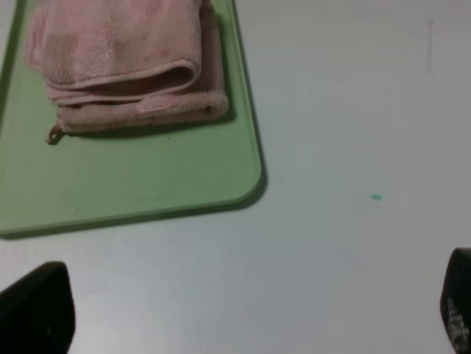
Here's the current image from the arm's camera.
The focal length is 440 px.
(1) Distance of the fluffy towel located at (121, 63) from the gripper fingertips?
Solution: 34.8 centimetres
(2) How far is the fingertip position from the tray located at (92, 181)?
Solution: 33.5 centimetres
